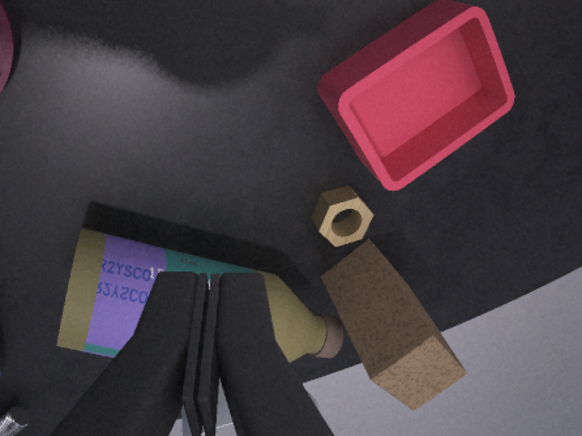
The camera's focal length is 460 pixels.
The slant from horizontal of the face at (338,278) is 90 degrees.
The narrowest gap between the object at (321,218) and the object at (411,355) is 18 millimeters.
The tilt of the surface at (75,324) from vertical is 81 degrees.
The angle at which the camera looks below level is 55 degrees.
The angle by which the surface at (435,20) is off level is 90 degrees.
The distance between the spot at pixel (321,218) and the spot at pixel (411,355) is 99 millimeters.
